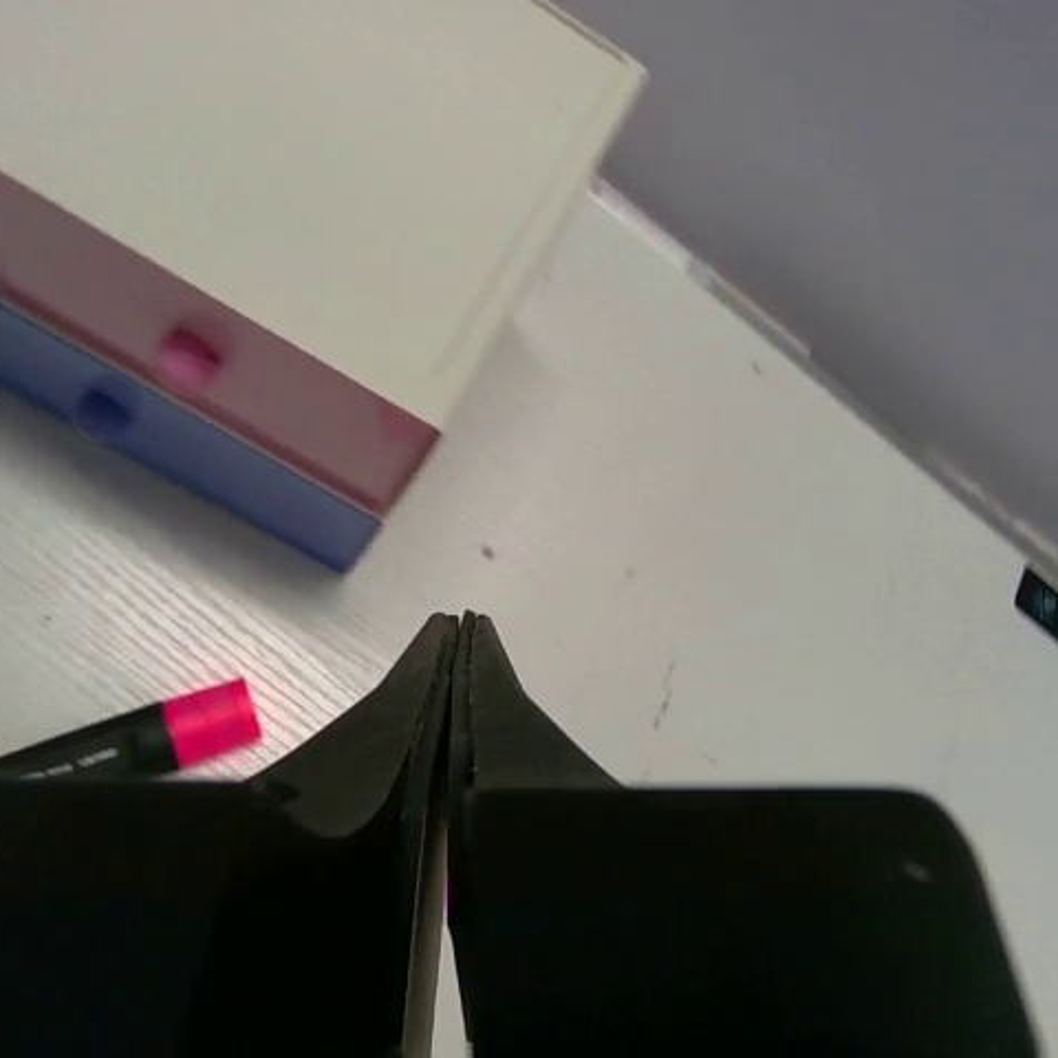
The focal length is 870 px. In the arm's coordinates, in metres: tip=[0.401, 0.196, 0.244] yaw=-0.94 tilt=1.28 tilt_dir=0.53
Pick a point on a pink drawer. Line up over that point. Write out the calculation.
Pink drawer: pixel (62, 270)
Where the gripper would land: (298, 775)
Offset right in the image ≈ -0.095 m
Offset up in the image ≈ 0.125 m
Image right, in the arm's axes = (cos(yaw), sin(yaw)) = (cos(-0.94), sin(-0.94)) = (0.590, -0.808)
Image up, in the arm's axes = (-sin(yaw), cos(yaw)) = (0.808, 0.590)
Move = offset right × image right + offset up × image up = -0.095 × (0.590, -0.808) + 0.125 × (0.808, 0.590) = (0.045, 0.151) m
New position = tip + move = (0.401, 0.196) + (0.045, 0.151) = (0.446, 0.347) m
Length of the move = √(0.045² + 0.151²) = 0.158 m
Lined up to begin with (within 0.02 m)? 0.158 ≥ 0.02, so no
